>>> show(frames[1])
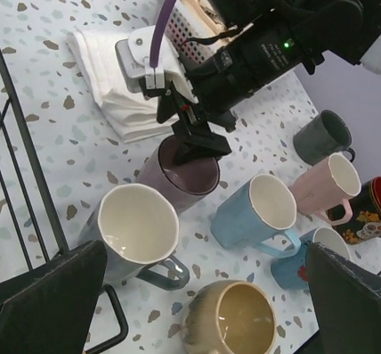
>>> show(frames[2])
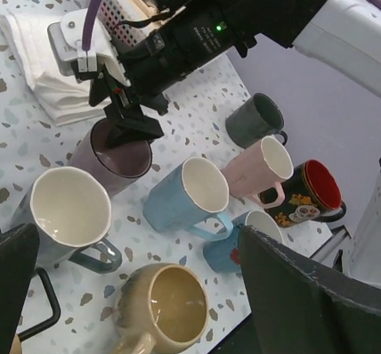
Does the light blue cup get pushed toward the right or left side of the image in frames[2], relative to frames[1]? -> Left.
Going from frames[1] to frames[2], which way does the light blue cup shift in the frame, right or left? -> Left.
